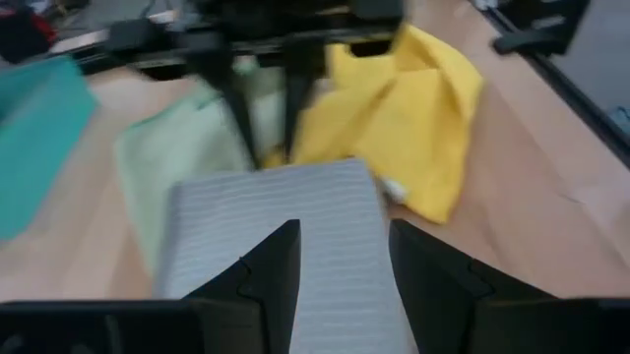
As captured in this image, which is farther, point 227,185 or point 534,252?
point 227,185

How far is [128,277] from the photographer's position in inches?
10.50

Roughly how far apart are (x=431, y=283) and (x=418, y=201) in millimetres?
170

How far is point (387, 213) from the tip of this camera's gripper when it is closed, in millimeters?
145

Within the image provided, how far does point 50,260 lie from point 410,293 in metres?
0.353

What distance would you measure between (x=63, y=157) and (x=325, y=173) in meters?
0.356

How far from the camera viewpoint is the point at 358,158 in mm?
251

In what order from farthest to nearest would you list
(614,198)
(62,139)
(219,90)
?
1. (62,139)
2. (614,198)
3. (219,90)

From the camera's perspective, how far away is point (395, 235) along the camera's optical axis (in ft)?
0.322

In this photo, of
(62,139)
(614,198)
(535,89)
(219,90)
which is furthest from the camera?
(62,139)

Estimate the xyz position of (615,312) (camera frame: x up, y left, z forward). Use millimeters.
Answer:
(-15, -33, 35)

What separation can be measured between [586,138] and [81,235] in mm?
458

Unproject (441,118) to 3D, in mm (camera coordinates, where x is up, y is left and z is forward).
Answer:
(53, -107, 273)

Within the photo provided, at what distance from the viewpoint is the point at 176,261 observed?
22.7 cm

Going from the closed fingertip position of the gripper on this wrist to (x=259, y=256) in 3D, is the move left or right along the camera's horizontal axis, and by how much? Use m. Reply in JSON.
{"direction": "left", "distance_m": 0.024}

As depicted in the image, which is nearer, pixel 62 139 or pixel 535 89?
pixel 535 89

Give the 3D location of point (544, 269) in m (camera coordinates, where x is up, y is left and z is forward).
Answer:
(-0.057, -0.144, 0.200)

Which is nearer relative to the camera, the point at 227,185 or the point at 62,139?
the point at 227,185

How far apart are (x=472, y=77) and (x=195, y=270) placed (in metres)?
0.288

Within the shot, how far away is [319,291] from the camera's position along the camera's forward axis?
0.184m

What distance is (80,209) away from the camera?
333 mm

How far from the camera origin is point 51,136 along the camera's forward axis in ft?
1.249

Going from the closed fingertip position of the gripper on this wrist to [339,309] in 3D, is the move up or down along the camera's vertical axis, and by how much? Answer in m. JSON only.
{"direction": "down", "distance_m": 0.054}

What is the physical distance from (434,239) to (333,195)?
0.148m

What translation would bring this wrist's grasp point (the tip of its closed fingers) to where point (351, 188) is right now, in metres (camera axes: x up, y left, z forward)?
(0.013, -0.015, 0.125)

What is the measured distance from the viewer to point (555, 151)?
0.814 feet

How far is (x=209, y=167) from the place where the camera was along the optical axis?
10.80 inches
